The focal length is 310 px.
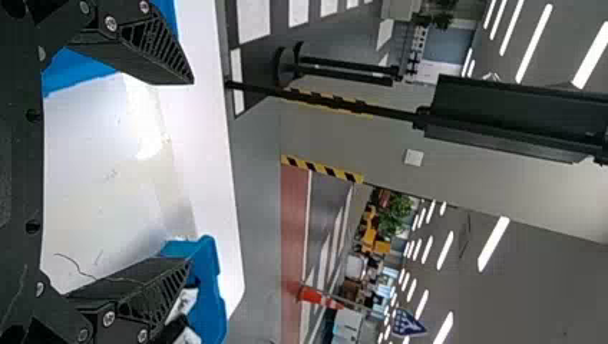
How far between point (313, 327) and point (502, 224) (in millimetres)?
4492

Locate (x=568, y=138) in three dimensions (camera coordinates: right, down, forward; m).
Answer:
(1.171, -0.145, 1.361)

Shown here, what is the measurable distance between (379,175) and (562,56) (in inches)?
130.71

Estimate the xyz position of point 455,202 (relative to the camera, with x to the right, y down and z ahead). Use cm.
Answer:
(121.9, 25.9, 249.8)

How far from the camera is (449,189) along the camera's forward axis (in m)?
2.462

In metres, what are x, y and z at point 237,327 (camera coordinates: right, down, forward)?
(-0.665, 1.557, 3.059)

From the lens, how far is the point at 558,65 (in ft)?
13.053

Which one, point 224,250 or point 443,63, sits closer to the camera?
point 224,250

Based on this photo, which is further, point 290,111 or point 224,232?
point 290,111

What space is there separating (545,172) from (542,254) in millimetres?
1680

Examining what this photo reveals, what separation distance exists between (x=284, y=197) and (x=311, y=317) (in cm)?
429.8

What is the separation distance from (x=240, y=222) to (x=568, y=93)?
7.260 ft

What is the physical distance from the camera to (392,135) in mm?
2430

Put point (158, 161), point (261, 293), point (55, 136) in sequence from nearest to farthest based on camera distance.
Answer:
point (55, 136), point (158, 161), point (261, 293)

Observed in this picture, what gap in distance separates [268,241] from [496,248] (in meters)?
3.409

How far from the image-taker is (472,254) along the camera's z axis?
537.4 cm

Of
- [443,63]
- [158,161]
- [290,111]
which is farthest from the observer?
[443,63]

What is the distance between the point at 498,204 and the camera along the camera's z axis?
2364mm

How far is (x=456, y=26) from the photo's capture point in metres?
10.024

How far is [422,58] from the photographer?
1083.5cm

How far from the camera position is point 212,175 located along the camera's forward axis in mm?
639

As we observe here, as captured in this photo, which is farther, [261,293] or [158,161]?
[261,293]

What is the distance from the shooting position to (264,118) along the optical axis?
247.6 centimetres
